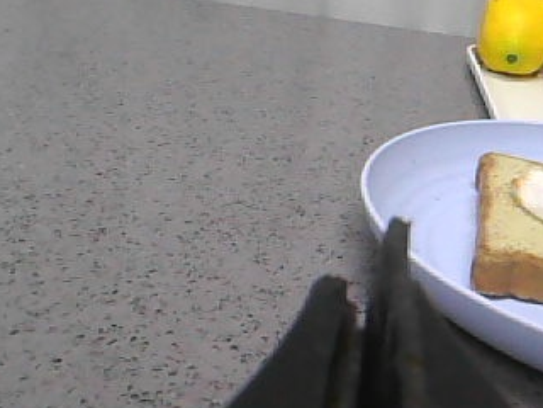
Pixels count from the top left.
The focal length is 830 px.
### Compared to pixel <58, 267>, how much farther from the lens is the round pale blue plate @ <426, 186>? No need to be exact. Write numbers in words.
sixty-five millimetres

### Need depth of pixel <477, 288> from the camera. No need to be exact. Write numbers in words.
three hundred nine millimetres

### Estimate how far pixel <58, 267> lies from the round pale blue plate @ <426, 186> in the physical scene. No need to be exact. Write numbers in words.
one hundred sixty-six millimetres

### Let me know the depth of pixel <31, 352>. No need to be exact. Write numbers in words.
two hundred seventy-five millimetres

